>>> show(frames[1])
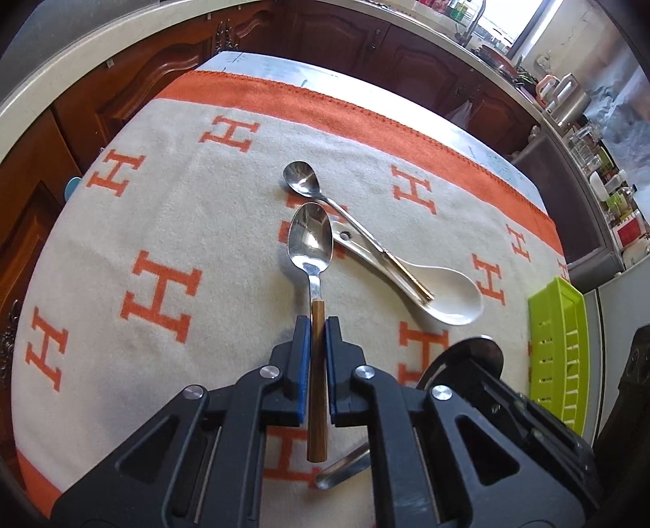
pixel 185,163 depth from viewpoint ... 6 inches.
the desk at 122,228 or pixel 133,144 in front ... The desk at 122,228.
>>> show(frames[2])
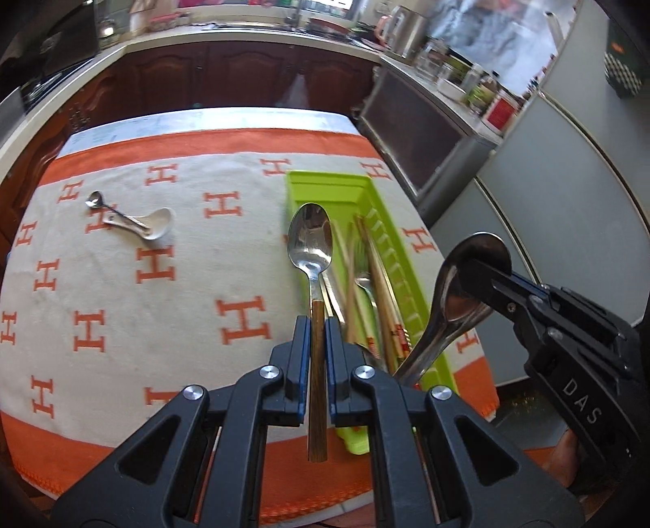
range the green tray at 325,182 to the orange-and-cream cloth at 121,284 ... 11 inches.
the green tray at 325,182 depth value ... 12 inches.
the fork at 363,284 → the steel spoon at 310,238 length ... 5 inches.
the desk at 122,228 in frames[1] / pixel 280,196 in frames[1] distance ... 5 inches.
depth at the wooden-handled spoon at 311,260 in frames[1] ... 6 inches.
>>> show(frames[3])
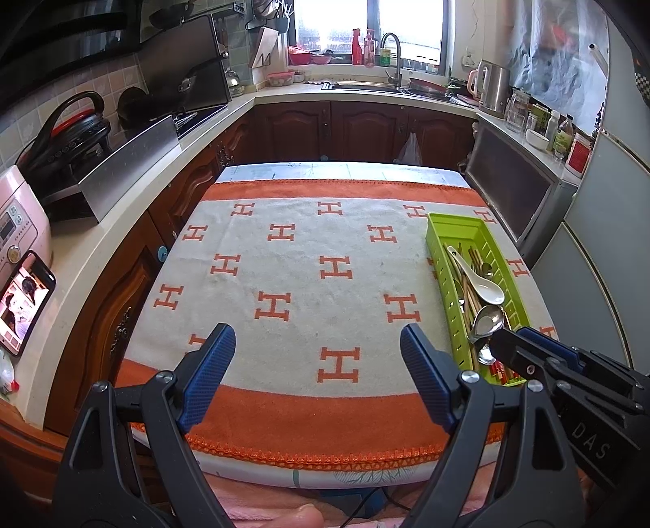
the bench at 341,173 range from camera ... 23 inches.
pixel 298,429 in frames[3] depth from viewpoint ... 8 inches.
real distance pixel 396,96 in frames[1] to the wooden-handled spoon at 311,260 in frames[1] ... 13 inches.
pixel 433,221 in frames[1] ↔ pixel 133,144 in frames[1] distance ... 11 inches.
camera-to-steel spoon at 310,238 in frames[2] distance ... 6 inches.
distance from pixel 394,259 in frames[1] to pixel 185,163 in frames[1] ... 7 inches.
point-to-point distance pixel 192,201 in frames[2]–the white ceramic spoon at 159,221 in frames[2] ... 2 inches.
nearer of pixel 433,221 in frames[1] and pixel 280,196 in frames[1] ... Pixel 280,196 in frames[1].
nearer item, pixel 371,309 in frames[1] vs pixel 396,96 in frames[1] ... Pixel 371,309 in frames[1].
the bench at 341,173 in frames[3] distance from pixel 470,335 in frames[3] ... 18 inches.
